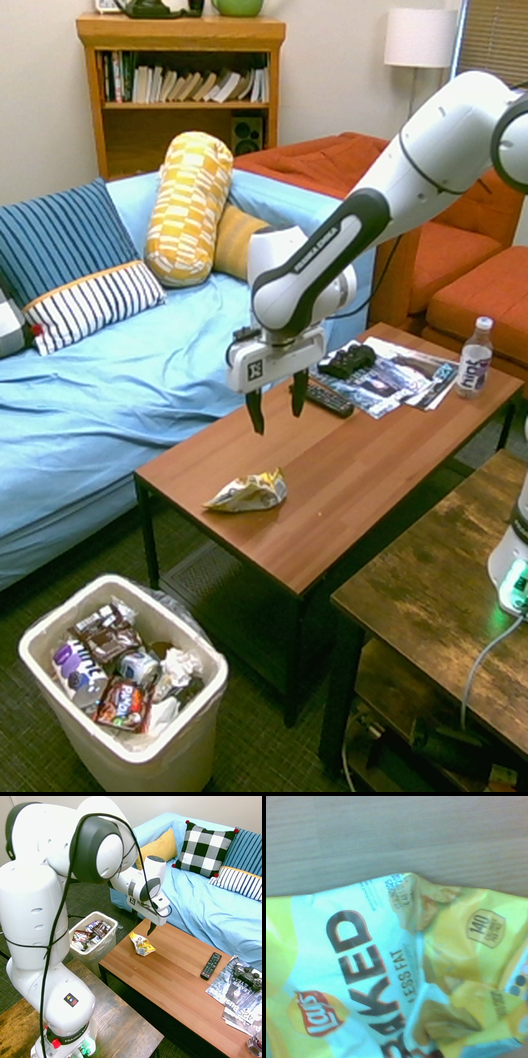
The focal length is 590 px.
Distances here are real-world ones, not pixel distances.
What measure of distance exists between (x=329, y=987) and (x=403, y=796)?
0.336 ft

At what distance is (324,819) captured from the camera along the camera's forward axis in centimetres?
30.3

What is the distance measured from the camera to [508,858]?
0.304 m

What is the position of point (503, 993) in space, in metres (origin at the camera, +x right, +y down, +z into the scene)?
(0.050, 0.031, 0.280)

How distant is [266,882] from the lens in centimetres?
30.6

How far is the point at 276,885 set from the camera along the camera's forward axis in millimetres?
306

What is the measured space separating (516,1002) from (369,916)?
0.262 feet

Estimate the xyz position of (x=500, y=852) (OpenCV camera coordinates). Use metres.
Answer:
(0.051, -0.037, 0.304)

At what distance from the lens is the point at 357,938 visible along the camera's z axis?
28.8 centimetres

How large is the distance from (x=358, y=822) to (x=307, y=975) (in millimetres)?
82

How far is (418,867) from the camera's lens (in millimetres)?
305

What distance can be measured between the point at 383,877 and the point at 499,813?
2.65 inches

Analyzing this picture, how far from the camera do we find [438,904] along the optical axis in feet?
0.961

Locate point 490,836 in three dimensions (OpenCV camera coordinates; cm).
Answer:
(4.6, -4.5, 30.3)

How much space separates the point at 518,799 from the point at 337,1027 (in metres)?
0.144

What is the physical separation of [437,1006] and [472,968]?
3.7 centimetres

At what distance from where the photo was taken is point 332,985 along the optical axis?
0.286 meters

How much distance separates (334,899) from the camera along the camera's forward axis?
0.944 feet
